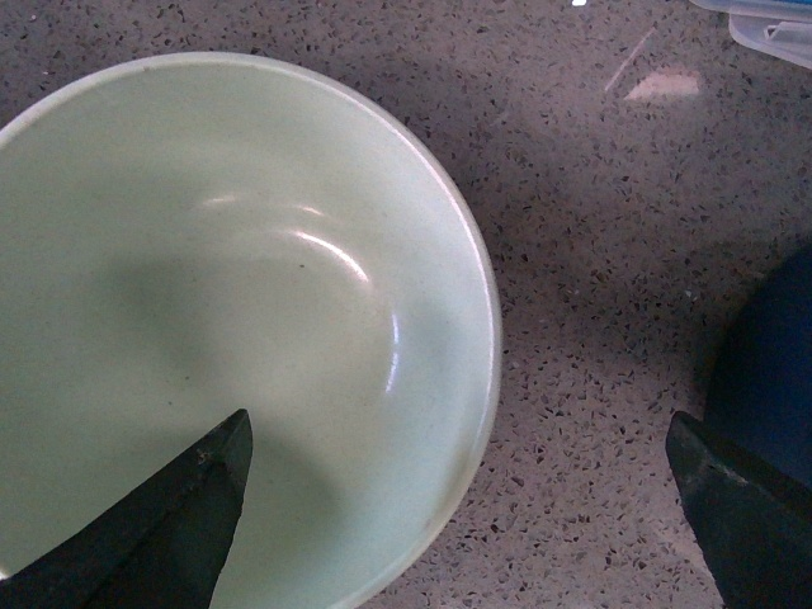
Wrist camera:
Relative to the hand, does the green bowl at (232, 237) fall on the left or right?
left

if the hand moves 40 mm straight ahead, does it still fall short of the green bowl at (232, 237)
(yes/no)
yes

